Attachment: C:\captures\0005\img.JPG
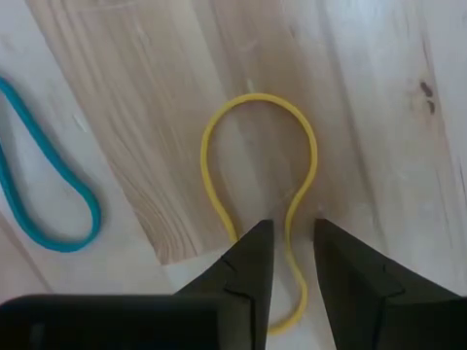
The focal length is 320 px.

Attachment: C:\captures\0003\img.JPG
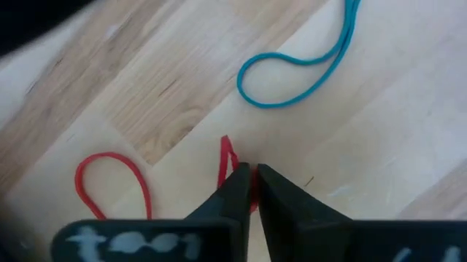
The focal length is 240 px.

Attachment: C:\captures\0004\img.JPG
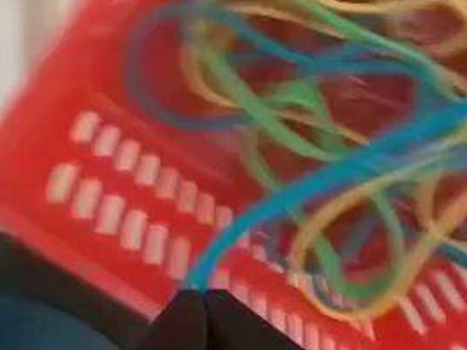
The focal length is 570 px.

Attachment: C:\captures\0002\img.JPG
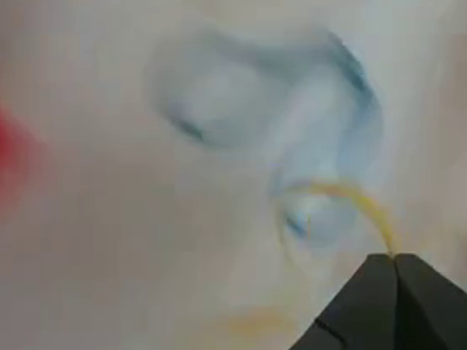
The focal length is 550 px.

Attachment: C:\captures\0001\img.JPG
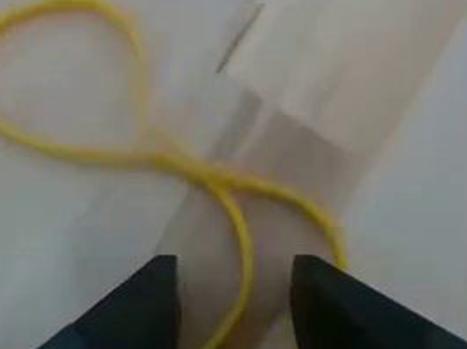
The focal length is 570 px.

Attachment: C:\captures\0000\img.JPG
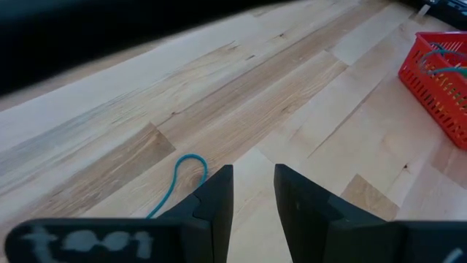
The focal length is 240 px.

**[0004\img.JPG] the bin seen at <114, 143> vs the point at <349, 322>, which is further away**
the point at <349, 322>

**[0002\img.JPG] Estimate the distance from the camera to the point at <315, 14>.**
approximately 0.221 m

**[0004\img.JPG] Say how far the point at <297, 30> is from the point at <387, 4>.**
approximately 0.021 m

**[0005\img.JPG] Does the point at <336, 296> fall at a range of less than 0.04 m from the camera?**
no

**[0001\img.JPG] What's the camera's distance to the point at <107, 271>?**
approximately 0.105 m

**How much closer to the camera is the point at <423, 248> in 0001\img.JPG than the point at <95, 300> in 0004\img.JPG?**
0.069 m

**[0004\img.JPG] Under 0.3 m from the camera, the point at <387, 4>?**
yes

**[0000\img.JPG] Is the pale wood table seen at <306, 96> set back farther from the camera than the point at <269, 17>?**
no

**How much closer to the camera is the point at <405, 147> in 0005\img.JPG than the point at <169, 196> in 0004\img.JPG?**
0.056 m

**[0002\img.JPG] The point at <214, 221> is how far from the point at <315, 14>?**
approximately 0.092 m

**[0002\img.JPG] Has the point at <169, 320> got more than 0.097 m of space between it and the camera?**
yes

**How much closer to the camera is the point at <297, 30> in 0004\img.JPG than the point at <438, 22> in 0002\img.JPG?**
0.087 m

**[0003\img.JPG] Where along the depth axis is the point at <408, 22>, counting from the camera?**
approximately 0.088 m

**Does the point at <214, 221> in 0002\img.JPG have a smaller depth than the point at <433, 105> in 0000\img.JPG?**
yes

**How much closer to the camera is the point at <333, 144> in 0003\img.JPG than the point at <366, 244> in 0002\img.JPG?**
0.132 m

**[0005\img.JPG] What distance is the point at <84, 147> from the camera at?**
approximately 0.108 m

